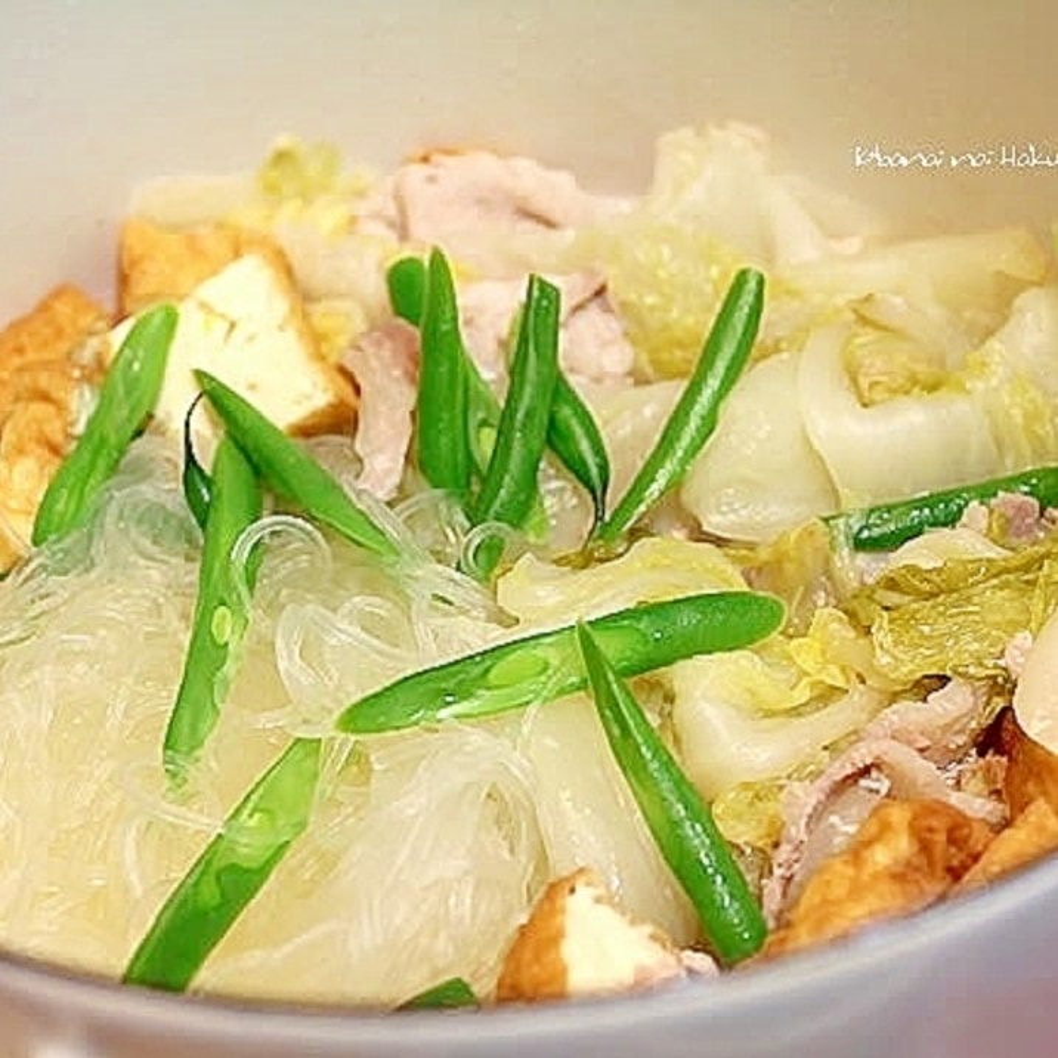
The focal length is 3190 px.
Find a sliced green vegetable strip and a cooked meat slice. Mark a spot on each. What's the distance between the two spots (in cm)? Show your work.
Sliced green vegetable strip: pixel (563, 662), depth ≈ 43.0 cm
Cooked meat slice: pixel (872, 785), depth ≈ 42.3 cm
Offset in the image plane ≈ 4.4 cm
Depth offset = 43.0 - 42.3 = 0.7 cm
Straight-line distance = sqrt(offset in the image plane^2 + depth offset^2) = sqrt(4.4^2 + 0.7^2) = 4.5 cm
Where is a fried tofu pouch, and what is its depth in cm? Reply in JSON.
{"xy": [232, 324], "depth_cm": 51.9}
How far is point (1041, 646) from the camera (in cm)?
42.1
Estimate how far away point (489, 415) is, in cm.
49.7
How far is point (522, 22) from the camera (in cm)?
54.3
